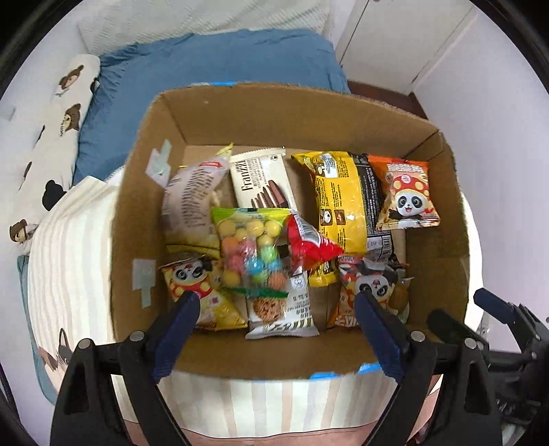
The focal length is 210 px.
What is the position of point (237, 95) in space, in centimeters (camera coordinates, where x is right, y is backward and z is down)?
(-4.0, -17.8, -13.7)

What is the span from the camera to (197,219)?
0.639 feet

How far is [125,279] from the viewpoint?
0.15 metres

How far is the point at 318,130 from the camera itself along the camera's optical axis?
22.8cm

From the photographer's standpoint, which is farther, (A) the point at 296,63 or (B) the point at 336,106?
(A) the point at 296,63

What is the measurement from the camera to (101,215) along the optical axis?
8.49 inches

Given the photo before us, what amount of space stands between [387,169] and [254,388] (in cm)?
31.4

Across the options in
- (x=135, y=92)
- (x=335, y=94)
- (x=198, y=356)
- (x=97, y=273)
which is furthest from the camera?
(x=135, y=92)

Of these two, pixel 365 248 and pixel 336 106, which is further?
pixel 365 248

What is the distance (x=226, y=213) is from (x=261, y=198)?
0.04 meters

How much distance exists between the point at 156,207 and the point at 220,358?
0.545ft

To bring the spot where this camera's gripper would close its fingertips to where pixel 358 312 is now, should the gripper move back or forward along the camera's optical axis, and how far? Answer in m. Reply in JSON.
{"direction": "back", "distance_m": 0.029}

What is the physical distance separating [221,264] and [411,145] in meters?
0.28

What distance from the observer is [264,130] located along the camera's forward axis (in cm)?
23.3

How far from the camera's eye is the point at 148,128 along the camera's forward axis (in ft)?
0.53

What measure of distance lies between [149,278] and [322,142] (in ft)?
0.85

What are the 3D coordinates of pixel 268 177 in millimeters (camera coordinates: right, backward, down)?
(-9, -229, -60)

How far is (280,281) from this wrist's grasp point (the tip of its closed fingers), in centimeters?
7.8

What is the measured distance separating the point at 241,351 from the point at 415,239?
252 millimetres

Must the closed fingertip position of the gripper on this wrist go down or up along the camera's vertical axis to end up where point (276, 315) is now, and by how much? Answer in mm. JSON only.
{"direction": "down", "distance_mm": 52}

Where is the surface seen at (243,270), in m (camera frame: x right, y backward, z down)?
(-0.032, -0.197, 0.037)

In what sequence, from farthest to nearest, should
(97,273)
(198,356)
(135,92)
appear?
1. (135,92)
2. (97,273)
3. (198,356)

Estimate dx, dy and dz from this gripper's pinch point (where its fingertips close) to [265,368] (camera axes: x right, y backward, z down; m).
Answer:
(-0.009, -0.004, 0.069)

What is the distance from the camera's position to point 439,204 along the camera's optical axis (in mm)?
199

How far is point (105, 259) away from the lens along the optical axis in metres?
0.21

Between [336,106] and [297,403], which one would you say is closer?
[336,106]

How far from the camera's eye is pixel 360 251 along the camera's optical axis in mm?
217
